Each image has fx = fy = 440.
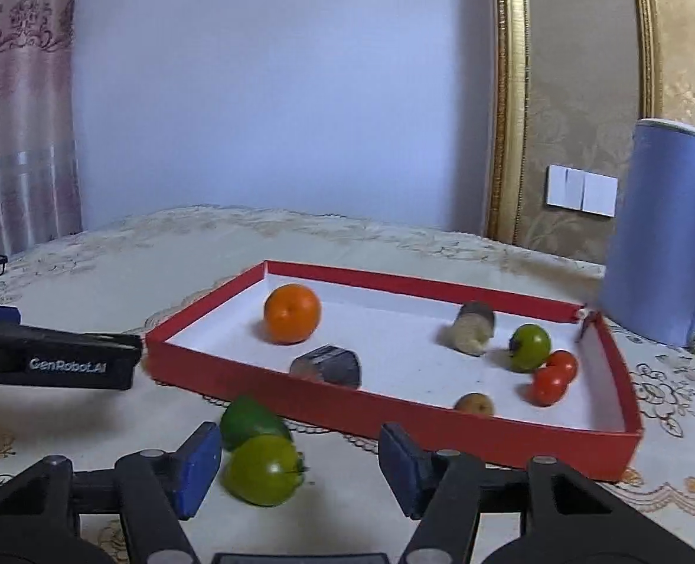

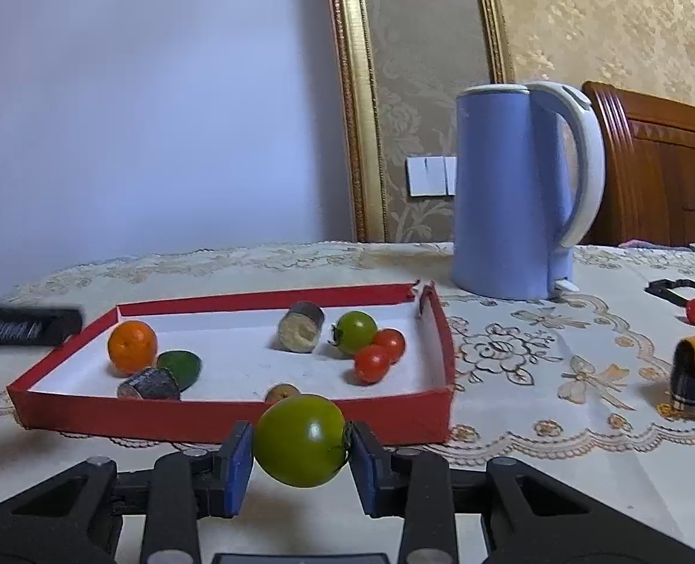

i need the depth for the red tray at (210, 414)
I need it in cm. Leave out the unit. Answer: 23.7
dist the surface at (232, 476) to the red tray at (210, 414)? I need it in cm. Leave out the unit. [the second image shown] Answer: 15.7
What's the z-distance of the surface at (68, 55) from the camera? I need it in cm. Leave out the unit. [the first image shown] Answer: 109.6
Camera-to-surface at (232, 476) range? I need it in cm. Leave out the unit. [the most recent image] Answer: 9.3
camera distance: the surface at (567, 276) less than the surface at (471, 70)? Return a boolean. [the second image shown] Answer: true
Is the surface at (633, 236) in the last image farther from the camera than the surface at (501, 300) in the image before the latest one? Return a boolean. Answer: true
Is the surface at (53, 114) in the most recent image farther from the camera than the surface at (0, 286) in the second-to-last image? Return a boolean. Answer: true
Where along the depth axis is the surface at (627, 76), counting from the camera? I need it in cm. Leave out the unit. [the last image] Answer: 98.8
